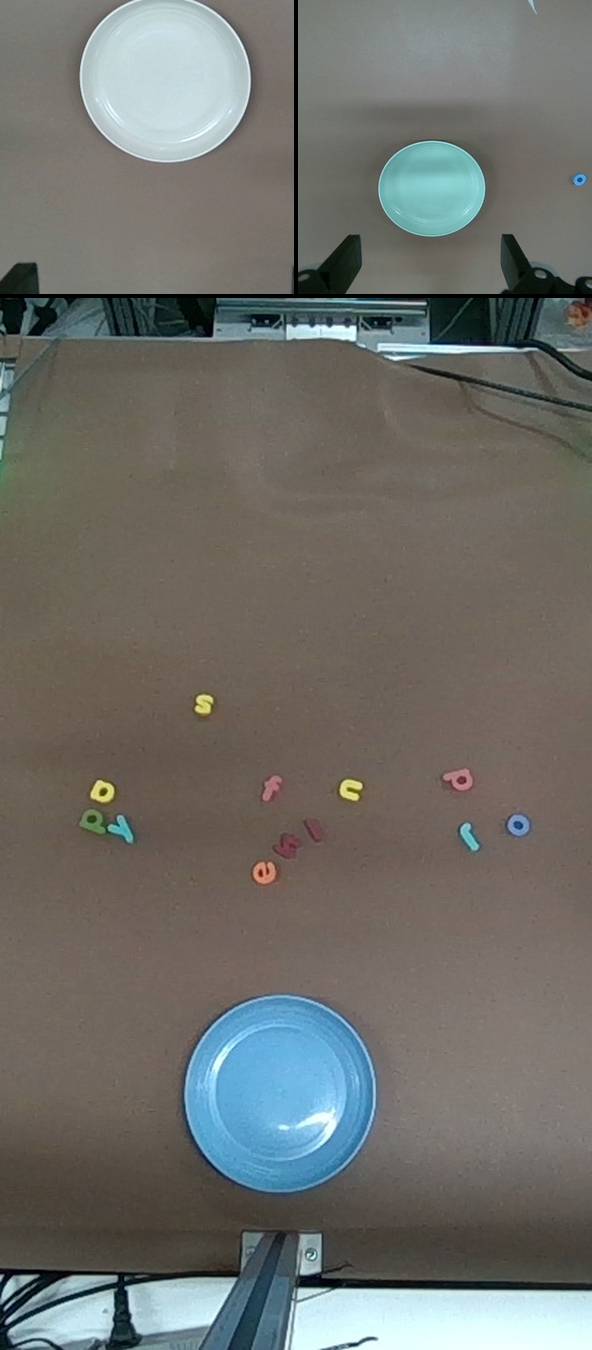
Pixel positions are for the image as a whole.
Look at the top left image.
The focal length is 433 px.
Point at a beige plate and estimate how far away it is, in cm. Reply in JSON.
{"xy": [164, 78], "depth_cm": 52.2}
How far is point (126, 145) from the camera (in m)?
0.537
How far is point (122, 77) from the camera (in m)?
0.522
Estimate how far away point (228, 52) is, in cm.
50.4
